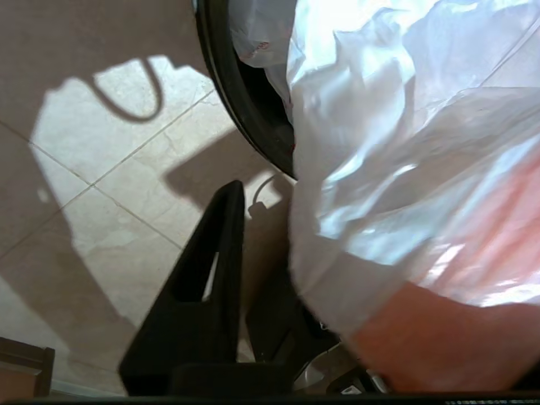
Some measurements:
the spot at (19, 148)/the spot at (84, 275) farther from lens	The spot at (84, 275).
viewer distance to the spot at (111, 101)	16.6 in.
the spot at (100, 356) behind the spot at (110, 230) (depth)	6.1 in.
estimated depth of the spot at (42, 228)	19.3 in.
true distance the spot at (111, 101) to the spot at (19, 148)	4.5 in.
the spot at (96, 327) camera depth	24.9 in.
